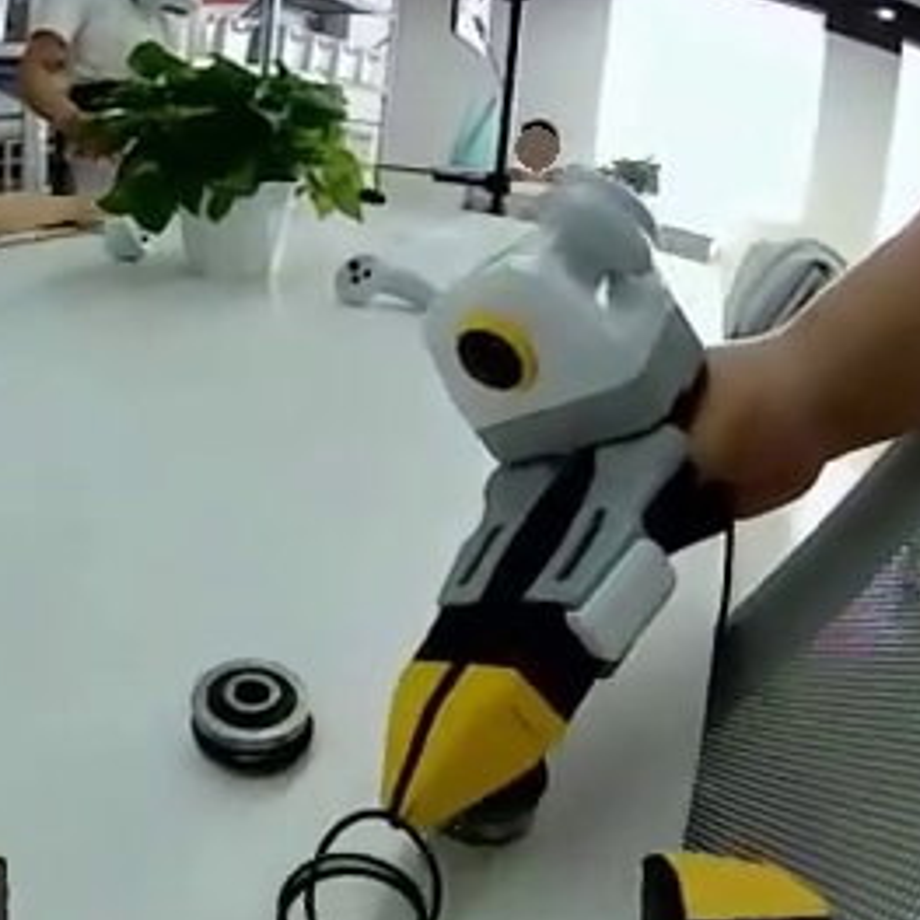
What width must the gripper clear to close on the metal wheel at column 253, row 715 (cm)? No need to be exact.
4
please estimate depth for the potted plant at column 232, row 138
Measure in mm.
749
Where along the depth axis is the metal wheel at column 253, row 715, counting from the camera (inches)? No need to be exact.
10
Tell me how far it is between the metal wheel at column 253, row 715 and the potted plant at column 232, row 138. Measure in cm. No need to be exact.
72
